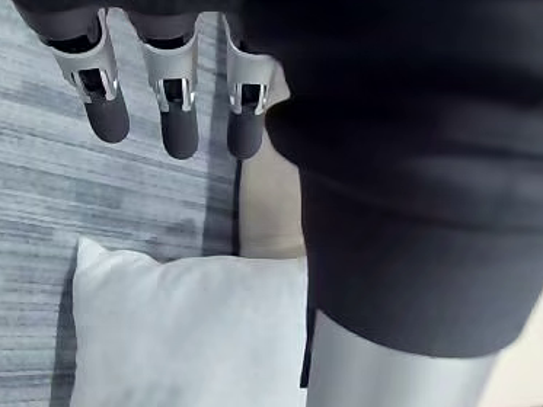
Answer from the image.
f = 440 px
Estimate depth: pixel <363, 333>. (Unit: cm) 8.0 centimeters.
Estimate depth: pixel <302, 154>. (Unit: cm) 7.4 centimeters.
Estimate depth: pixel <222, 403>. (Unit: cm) 41.3 centimeters.
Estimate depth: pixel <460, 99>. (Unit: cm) 5.8 centimeters.
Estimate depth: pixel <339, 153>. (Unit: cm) 6.8 centimeters.
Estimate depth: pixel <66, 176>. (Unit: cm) 55.7 centimeters.
